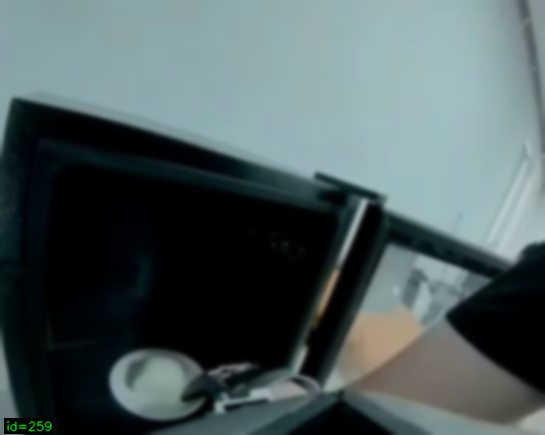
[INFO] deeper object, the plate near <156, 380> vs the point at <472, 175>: The point at <472, 175>
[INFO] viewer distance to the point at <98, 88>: 61.0cm
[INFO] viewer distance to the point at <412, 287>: 42.7cm
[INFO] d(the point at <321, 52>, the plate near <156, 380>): 96.0cm
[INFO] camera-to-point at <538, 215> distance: 386.6cm
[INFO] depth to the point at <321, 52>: 89.1cm
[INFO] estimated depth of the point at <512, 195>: 295.8cm
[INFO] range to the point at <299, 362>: 47.2cm
